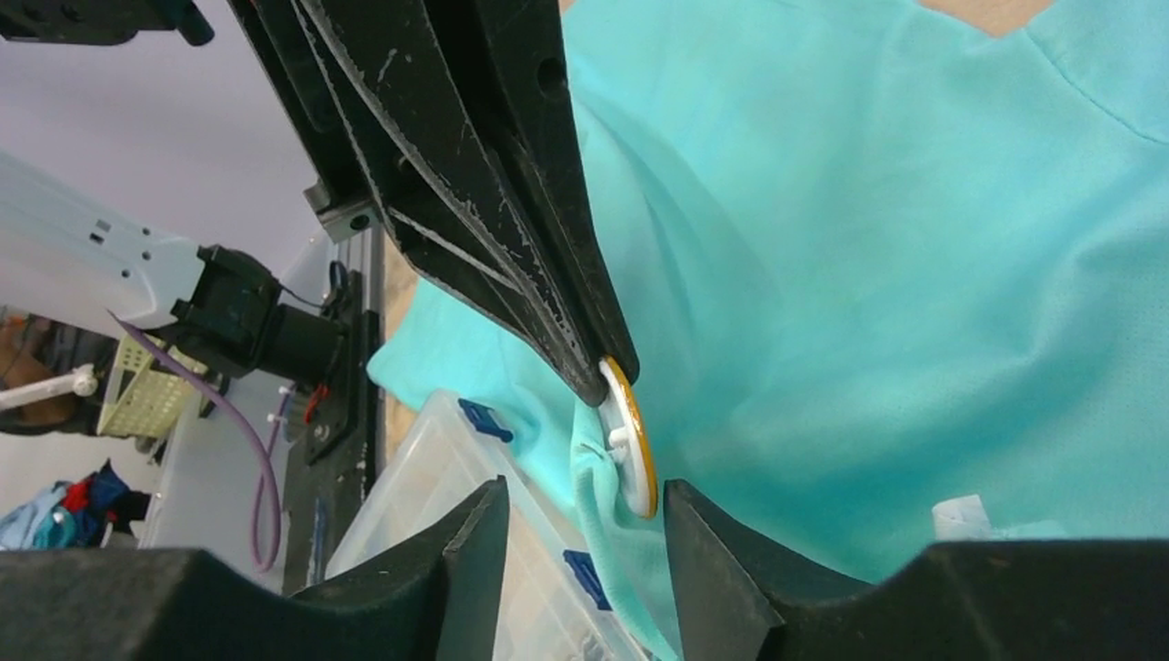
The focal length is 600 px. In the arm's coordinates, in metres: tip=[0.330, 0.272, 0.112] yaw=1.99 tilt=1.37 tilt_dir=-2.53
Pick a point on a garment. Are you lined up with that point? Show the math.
Garment: pixel (878, 175)
Spot straight below the gripper: (621, 498)
Offset right in the image ≈ 0.072 m
Offset up in the image ≈ 0.131 m
Image right, in the arm's axes = (cos(yaw), sin(yaw)) = (cos(1.99), sin(1.99)) = (-0.407, 0.913)
Image up, in the arm's axes = (-sin(yaw), cos(yaw)) = (-0.913, -0.407)
Move = offset right × image right + offset up × image up = 0.072 × (-0.407, 0.913) + 0.131 × (-0.913, -0.407) = (-0.149, 0.012) m
New position = tip + move = (0.330, 0.272) + (-0.149, 0.012) = (0.181, 0.284) m
Length of the move = √((-0.149)² + 0.012²) = 0.149 m
Lined up (within 0.02 m)? 0.149 ≥ 0.02, so no
